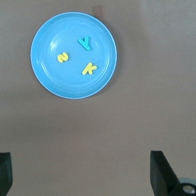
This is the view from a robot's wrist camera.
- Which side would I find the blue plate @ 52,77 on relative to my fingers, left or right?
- Left
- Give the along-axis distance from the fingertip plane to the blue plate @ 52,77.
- 396 millimetres
